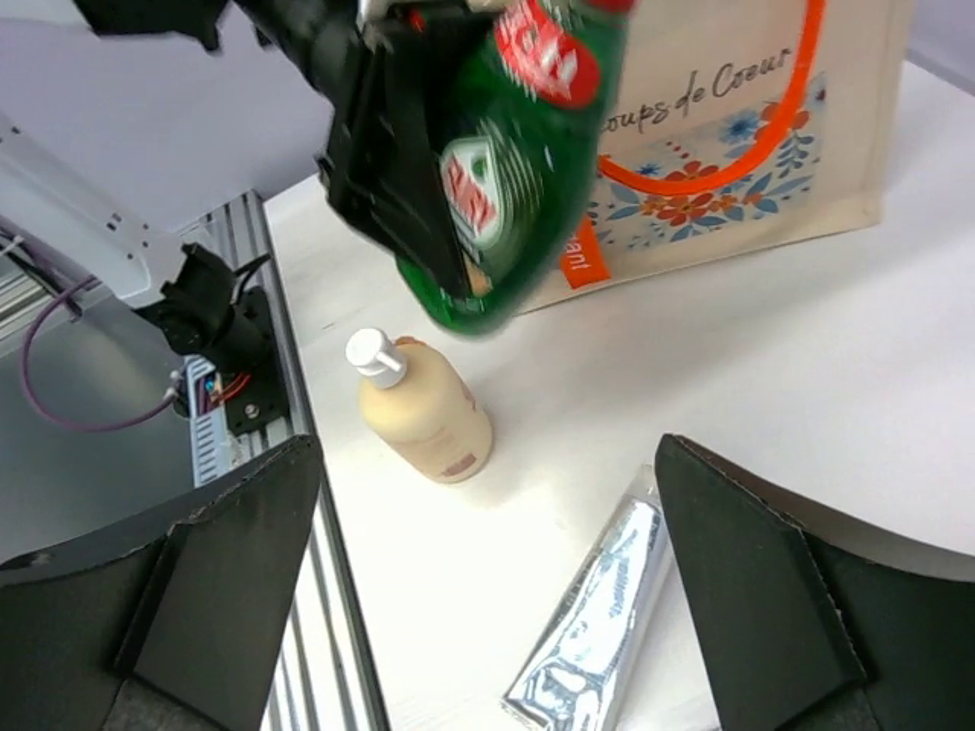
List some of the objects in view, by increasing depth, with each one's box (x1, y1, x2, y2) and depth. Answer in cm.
silver foil package: [503, 466, 673, 731]; 39.5 cm
beige pump bottle: [346, 329, 494, 483]; 42.1 cm
beige tote bag: [526, 0, 913, 309]; 43.1 cm

